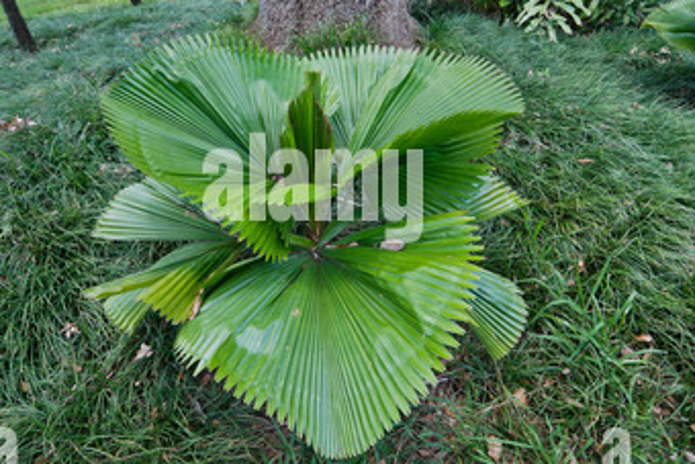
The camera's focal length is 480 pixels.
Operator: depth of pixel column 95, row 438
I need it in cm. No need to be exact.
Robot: 137
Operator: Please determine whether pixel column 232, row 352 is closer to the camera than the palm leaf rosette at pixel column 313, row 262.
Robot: Yes
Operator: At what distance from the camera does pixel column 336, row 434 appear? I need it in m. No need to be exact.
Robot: 1.06
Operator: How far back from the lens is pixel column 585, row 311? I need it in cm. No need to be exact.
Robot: 161
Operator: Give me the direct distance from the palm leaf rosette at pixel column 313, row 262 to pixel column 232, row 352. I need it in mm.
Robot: 337
